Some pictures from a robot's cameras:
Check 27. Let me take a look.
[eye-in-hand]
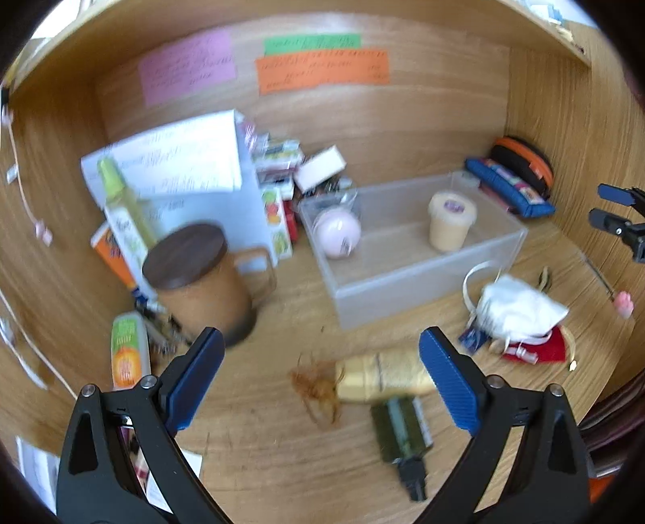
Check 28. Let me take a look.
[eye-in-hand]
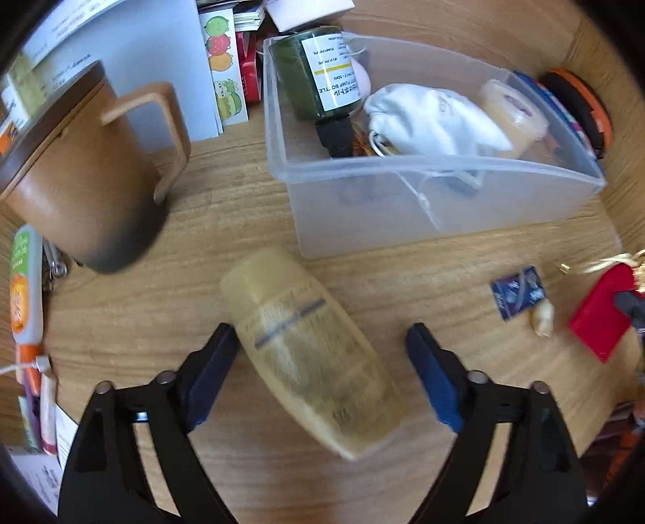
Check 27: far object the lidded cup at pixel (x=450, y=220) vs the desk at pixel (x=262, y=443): the lidded cup
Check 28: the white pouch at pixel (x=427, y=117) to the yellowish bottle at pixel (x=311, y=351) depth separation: 3cm
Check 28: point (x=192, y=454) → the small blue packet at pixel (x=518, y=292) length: 18cm
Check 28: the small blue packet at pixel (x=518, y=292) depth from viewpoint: 13cm
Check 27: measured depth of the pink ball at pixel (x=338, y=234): 30cm
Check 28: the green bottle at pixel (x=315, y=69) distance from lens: 10cm
